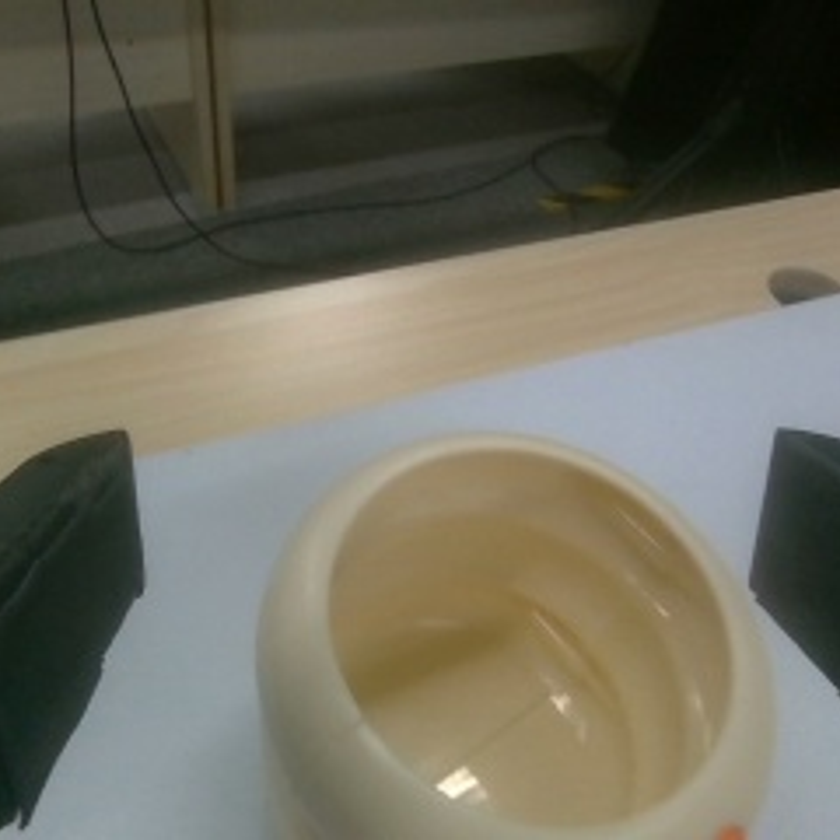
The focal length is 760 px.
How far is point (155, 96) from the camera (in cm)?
128.2
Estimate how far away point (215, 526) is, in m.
0.264
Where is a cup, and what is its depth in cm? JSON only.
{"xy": [516, 684], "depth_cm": 23.7}
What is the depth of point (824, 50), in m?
1.221
